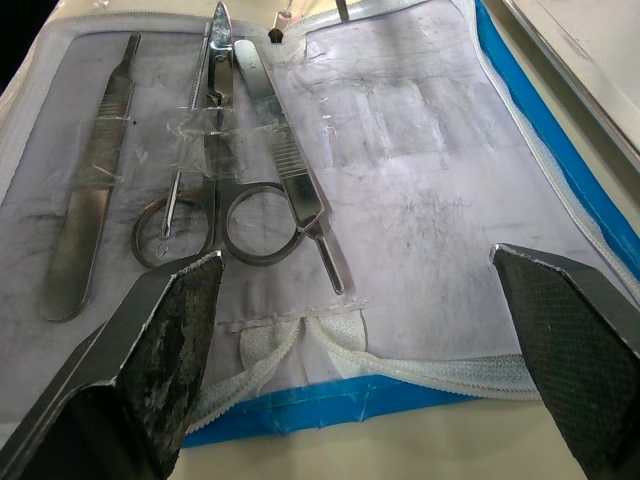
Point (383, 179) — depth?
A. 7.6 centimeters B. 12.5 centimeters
B
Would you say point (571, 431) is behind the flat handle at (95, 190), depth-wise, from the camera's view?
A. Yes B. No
B
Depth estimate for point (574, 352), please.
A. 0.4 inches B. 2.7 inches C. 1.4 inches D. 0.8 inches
B
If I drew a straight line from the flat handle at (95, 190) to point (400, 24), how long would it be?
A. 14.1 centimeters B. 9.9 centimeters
A
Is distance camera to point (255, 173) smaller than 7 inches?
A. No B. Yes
B
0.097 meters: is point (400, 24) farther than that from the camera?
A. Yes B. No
A
